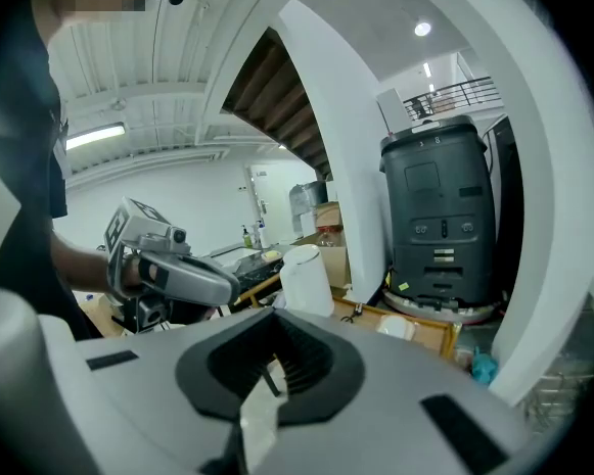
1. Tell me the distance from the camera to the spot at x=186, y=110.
4.9 feet
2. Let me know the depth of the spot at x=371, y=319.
1.5 feet
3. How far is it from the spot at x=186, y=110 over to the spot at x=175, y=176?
4.4 feet
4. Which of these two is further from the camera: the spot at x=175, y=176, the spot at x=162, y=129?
the spot at x=175, y=176
